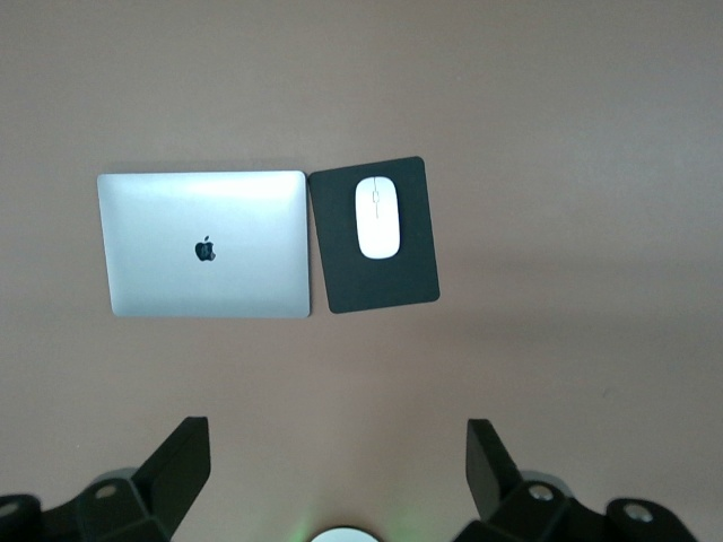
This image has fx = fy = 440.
(1) How wide is the mouse at pixel (377, 217), so I know how far to open the claw? (Unit: cm) Format: JSON
Solution: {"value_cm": 5.9}
(2) From the camera, how far is the mouse at pixel (377, 217)? (Unit: cm) Format: JSON
Solution: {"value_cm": 60.6}
(3) What does the mouse at pixel (377, 217) measure lengthwise? (Unit: cm) Format: JSON
Solution: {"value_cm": 11.4}
